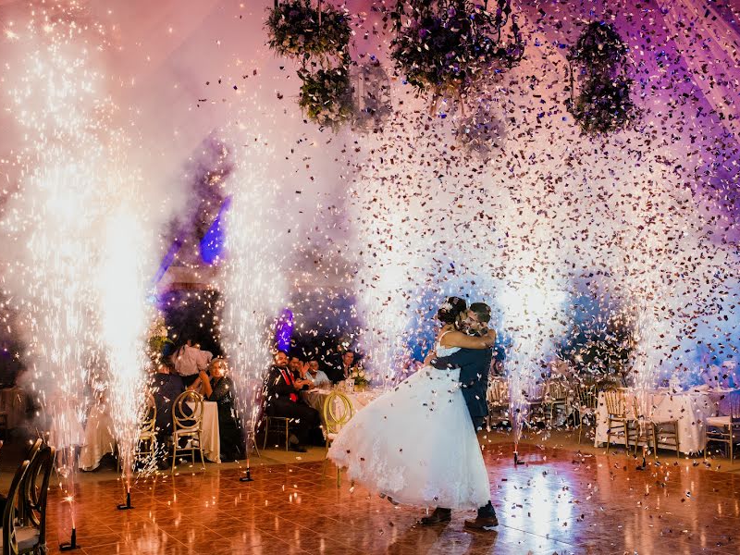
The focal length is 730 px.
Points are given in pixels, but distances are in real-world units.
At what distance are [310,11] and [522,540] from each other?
365 centimetres

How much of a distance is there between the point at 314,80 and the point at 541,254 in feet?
26.4

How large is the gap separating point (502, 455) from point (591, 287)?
5.68 m

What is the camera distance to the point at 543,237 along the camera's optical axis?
38.1ft

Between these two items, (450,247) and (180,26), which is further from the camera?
(450,247)

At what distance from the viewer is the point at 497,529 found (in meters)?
5.19

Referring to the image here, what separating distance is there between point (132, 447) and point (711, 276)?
30.0 ft

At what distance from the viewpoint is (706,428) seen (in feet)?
27.7

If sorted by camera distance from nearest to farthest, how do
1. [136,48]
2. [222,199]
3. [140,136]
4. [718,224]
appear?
[136,48], [140,136], [718,224], [222,199]

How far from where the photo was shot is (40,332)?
14.5m

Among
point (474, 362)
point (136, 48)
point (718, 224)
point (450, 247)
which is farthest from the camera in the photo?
point (450, 247)

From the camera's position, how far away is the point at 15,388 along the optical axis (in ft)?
36.2

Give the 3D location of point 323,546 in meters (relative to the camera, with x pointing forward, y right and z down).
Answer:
(4.84, -0.31, 1.78)

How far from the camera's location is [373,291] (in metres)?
14.2

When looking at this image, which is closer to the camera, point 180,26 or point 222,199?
point 180,26

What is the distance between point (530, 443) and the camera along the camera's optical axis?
9.46 m

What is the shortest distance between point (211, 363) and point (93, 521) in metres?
3.70

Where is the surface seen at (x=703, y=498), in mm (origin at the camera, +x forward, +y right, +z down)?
(6096, 2792, 1847)

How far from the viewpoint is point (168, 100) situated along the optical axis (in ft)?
24.8

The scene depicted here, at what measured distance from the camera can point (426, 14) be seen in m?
4.12

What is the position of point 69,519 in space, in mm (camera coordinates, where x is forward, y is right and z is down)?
(5581, -2288, 1844)

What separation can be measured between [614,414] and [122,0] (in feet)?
22.5

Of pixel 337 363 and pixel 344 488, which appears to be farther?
pixel 337 363
